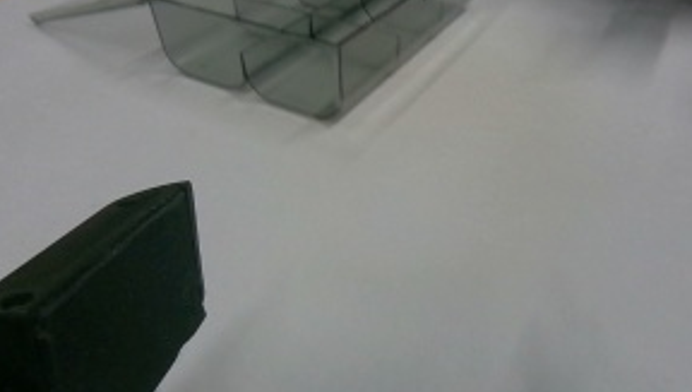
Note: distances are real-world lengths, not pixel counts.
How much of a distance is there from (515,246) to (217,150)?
0.146m

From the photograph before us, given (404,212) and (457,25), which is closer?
(404,212)

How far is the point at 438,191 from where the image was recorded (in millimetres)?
228

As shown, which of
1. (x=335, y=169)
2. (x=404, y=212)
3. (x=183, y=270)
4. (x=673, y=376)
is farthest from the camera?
(x=335, y=169)

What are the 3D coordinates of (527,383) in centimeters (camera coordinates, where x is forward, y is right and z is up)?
(15.8, 5.7, -5.9)

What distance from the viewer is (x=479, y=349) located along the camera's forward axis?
0.168 meters

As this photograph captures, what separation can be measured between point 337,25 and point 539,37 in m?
0.138

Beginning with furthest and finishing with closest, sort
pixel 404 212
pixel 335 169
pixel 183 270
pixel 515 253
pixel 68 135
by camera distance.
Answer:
pixel 68 135
pixel 335 169
pixel 404 212
pixel 515 253
pixel 183 270

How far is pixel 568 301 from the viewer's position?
181 millimetres

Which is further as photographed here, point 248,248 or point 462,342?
point 248,248

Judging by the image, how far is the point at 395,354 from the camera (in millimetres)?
169

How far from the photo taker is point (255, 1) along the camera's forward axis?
0.343 meters

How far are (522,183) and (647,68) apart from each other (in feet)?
0.516

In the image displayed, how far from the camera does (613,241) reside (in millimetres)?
202

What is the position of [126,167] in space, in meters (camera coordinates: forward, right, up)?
(0.249, -0.100, 0.013)

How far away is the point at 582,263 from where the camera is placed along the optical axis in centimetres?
19.4

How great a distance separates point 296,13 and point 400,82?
109mm

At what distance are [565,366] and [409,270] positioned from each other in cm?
6.3

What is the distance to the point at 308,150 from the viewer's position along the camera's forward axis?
0.834ft

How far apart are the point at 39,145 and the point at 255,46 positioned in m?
0.112

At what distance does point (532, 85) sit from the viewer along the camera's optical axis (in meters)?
0.296

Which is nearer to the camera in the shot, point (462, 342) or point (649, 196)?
point (462, 342)

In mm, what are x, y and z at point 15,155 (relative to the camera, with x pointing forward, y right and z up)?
(258, -152, 19)
